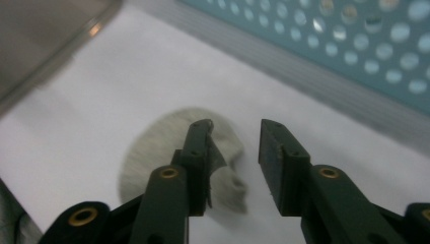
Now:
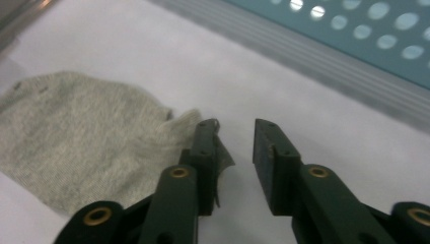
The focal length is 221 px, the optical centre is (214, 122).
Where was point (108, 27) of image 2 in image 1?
[141, 49]
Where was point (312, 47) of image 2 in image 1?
[312, 68]
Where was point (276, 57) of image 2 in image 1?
[279, 76]
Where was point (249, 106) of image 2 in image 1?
[253, 117]
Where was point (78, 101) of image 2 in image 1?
[116, 108]
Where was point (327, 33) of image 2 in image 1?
[323, 57]
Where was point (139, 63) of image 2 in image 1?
[165, 79]
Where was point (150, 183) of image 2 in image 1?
hidden
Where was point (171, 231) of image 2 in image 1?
on the gripper
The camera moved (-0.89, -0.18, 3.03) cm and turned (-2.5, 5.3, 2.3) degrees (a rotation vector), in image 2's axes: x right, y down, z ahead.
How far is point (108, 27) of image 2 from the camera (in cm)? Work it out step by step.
In image 1: (141, 49)
Lens distortion: small
With the camera's turn undone = (141, 49) rotated by (2.5, -5.3, -2.3) degrees = (113, 39)
Shift in y = 39 - 27 = 12 px
Pixels from centre = 39 - 122 = -83 px
Depth = (focal length × move down - pixels from centre × move ahead) / shift = (221 × (-0.18) - (-83) × 3.03) / 12 = (-39.78 - (-251.49)) / 12 = 211.71 / 12 = 17.6 cm
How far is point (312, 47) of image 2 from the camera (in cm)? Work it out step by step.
In image 1: (312, 68)
Lens distortion: small
With the camera's turn undone = (312, 68) rotated by (2.5, -5.3, -2.3) degrees = (287, 56)
Shift in x = 287 - 312 = -25 px
Pixels from centre = 287 - 214 = 73 px
Depth = (focal length × move right - pixels from centre × move ahead) / shift = (221 × (-0.89) - 73 × 3.03) / (-25) = (-196.69 - 221.19) / (-25) = -417.88 / (-25) = 16.7 cm
